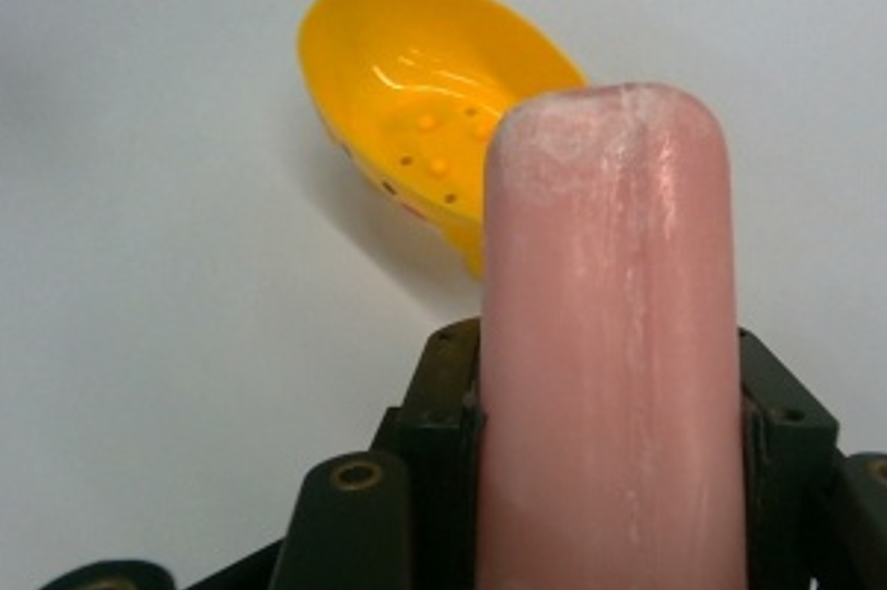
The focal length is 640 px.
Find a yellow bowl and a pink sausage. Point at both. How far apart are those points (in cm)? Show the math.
Yellow bowl: at (422, 60), depth: about 23.5 cm
Pink sausage: at (608, 502), depth: about 7.1 cm
Offset across the image: about 12.9 cm
Depth offset = 23.5 - 7.1 = 16.4 cm
Total distance = sqrt(offset across the image^2 + depth offset^2) = sqrt(12.9^2 + 16.4^2) = 20.9 cm
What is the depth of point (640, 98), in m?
0.07
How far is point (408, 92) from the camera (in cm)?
23.8
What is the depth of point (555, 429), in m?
0.07
